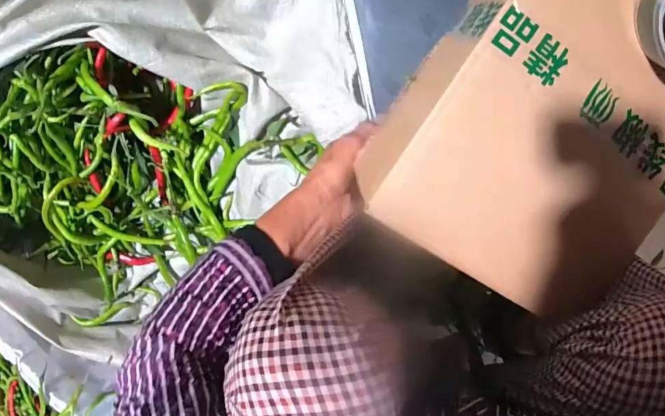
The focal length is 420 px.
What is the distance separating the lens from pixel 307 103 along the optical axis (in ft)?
1.787

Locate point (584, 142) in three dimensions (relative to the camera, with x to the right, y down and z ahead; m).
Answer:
(0.200, -0.053, 0.290)

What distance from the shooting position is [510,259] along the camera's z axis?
32.9cm

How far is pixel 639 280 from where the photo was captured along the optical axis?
28.4cm

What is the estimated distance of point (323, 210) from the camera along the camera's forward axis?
404 millimetres

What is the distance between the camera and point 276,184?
61.1cm

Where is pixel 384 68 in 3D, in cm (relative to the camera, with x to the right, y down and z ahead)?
(6.0, -16.9, 48.6)

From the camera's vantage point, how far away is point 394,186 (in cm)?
32.1

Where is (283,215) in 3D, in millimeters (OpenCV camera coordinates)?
(-45, 7, 389)

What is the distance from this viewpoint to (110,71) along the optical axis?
52.2 centimetres

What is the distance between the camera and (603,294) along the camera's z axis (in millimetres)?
327

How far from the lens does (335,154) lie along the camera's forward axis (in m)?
0.415
